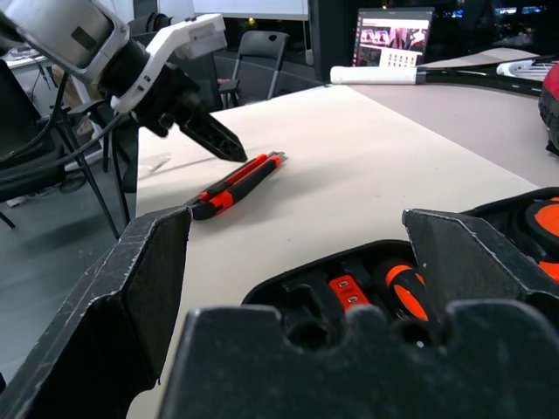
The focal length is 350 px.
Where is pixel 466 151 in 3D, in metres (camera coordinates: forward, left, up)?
(0.393, -0.217, 0.063)

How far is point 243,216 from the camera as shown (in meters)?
0.348

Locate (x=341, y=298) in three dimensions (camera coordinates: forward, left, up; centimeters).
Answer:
(22.1, -4.1, -5.8)

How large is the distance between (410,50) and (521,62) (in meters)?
0.313

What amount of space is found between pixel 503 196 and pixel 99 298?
1.156ft

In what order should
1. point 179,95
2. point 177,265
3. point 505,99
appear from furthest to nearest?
1. point 505,99
2. point 179,95
3. point 177,265

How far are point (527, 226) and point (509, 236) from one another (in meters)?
0.014

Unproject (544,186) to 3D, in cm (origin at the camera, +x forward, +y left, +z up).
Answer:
(32.4, -25.3, 1.9)

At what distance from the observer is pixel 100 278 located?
61 millimetres

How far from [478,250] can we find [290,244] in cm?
23.7

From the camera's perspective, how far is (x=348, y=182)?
0.373 meters

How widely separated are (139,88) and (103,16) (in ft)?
0.179

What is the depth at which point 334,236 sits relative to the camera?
303 millimetres

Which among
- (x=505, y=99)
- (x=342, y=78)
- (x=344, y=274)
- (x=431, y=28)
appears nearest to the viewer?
(x=344, y=274)

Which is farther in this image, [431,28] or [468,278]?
[431,28]

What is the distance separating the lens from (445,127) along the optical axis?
455 millimetres

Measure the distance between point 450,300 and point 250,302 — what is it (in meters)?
0.158

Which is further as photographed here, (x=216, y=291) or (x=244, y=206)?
(x=244, y=206)

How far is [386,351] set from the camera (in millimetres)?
46

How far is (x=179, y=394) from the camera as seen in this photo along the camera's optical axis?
0.041 m

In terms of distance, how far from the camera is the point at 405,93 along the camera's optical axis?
58.7 centimetres

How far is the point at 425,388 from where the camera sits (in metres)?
0.041

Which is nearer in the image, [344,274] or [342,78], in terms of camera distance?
[344,274]
